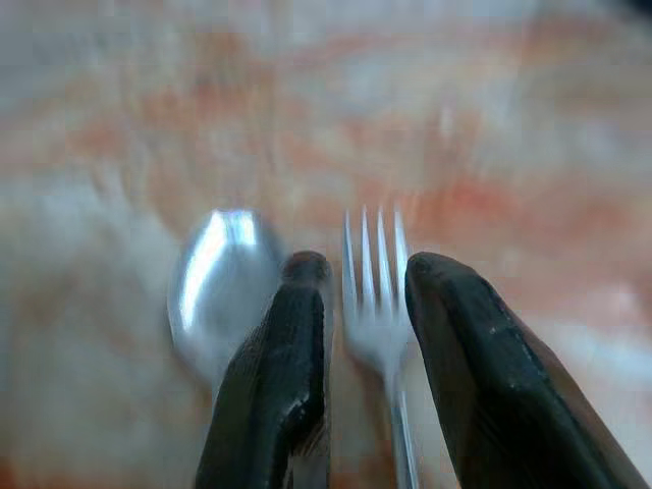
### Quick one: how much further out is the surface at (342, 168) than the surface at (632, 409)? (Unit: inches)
3.0 inches

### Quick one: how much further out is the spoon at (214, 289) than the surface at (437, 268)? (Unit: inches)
1.9 inches

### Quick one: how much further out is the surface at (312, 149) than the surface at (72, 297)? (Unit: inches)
2.2 inches

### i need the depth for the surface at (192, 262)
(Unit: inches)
5.5 inches

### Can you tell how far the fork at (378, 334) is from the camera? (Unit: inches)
4.7 inches

